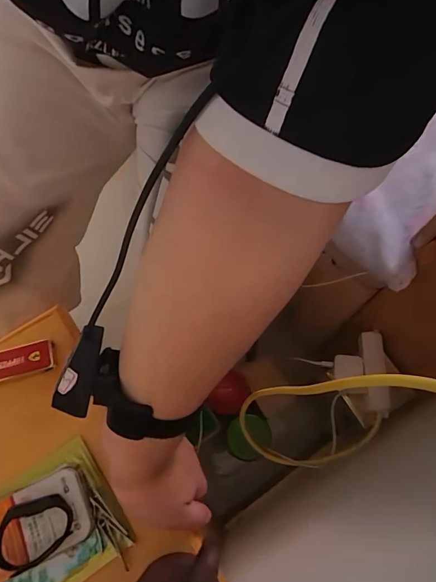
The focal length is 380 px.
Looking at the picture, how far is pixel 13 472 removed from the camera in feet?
1.206

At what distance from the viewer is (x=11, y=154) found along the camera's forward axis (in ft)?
1.572

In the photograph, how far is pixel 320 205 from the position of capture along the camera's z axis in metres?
0.196

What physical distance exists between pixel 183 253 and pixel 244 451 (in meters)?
0.546

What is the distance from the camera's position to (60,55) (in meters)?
0.454

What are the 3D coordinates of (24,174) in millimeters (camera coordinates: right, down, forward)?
(-250, -149, 491)

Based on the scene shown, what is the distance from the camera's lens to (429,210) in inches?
18.34

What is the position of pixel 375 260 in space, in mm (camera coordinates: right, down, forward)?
(197, -38, 480)

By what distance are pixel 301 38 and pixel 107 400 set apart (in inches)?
10.40

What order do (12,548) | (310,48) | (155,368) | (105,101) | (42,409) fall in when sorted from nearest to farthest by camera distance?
1. (310,48)
2. (155,368)
3. (12,548)
4. (42,409)
5. (105,101)

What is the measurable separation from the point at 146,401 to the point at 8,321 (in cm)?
45.1

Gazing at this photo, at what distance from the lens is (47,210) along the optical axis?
1.836 ft

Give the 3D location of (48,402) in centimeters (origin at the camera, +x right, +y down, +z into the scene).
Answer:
(-17.8, 11.7, 39.4)

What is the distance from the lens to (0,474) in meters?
0.366

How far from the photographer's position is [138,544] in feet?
1.155

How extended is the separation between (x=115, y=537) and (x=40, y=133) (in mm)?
485

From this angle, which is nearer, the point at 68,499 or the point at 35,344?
the point at 68,499

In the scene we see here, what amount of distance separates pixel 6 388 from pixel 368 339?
0.497m

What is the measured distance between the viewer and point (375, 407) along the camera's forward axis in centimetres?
55.3

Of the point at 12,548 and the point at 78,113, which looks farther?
the point at 78,113

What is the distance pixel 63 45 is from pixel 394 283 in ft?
1.559

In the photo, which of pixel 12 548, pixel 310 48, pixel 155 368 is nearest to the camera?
pixel 310 48

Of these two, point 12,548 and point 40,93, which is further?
point 40,93
